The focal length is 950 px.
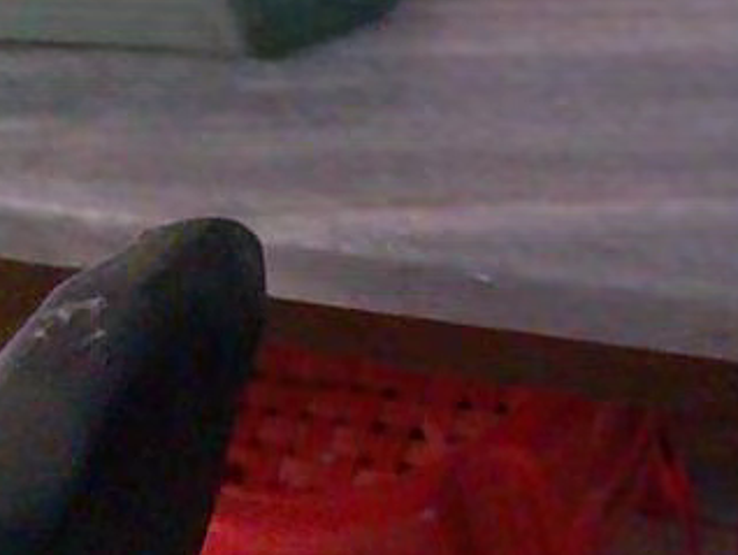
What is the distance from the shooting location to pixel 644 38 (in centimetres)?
16.3

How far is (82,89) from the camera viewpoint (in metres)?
0.187

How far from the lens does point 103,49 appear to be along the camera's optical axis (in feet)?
0.635

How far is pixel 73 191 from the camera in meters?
0.169

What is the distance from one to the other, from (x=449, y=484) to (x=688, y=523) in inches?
19.61

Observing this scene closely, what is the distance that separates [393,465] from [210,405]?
0.329 m

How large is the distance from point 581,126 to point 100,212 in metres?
0.081

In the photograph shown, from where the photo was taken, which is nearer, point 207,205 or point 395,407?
point 207,205

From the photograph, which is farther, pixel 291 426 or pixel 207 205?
pixel 291 426

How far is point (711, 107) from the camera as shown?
0.482 feet

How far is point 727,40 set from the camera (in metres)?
0.157

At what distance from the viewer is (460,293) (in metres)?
0.143

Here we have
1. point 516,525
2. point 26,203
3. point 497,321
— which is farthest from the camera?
point 516,525

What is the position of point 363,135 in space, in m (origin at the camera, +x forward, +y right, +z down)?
(0.161, -0.001, -0.024)

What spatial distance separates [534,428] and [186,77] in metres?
0.263

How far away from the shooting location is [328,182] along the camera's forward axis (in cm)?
15.6

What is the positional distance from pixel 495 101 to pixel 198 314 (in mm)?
89

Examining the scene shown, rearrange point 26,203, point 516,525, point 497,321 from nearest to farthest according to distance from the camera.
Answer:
point 497,321 → point 26,203 → point 516,525

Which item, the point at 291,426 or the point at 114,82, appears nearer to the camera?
the point at 114,82

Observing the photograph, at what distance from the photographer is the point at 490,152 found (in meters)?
0.152

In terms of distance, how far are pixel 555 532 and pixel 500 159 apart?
11.93 inches

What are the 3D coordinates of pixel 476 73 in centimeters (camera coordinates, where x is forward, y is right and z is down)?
(16.6, 1.9, -3.6)

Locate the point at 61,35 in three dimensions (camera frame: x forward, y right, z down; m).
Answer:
(0.194, -0.060, -0.048)
